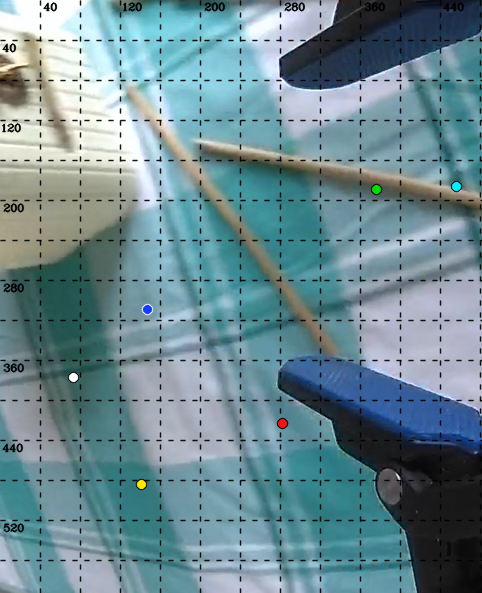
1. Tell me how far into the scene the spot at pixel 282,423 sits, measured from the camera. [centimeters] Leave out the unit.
31.5
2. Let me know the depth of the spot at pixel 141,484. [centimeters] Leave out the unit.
37.8
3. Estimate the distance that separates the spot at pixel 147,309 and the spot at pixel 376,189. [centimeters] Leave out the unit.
17.4
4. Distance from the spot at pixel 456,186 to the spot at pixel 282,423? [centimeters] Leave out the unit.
17.4
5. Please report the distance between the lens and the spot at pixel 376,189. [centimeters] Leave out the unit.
26.6
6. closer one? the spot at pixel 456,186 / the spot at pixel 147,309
spot at pixel 456,186
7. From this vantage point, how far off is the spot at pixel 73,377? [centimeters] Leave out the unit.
39.3
